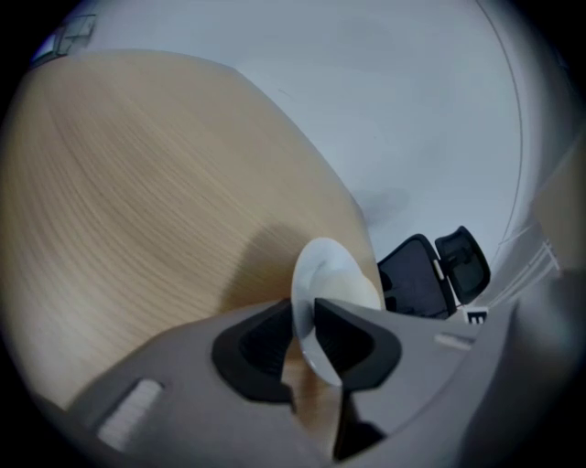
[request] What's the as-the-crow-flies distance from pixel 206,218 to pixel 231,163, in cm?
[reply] 9.1
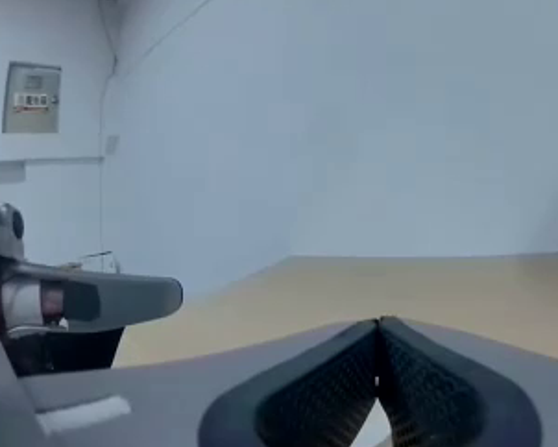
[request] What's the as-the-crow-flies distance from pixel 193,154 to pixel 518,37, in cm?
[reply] 152.5
